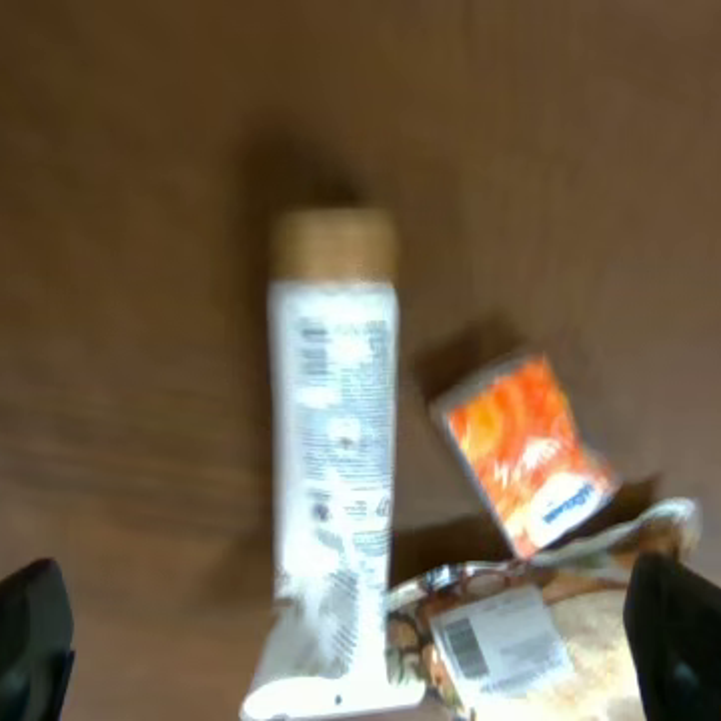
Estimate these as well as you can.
Report the barcode label at (503,651)'s offset above or below the gripper's aim line in the gripper's own frame. Measure in m. No need to be exact. Number only. Use signs: + is up.
-0.15
How far ahead of your fingertips is the barcode label at (503,651), counting only the way the gripper faces (m)? No need to be exact. Number only.
0.12
Still short of the small orange packet after the jaws advance 0.1 m straight ahead? Write 1 for yes and 0 for no.
1
The small orange packet, left or right of the fingertips, and how much (m)? No need to be exact. Number only. Use signs: + is left.
-0.06
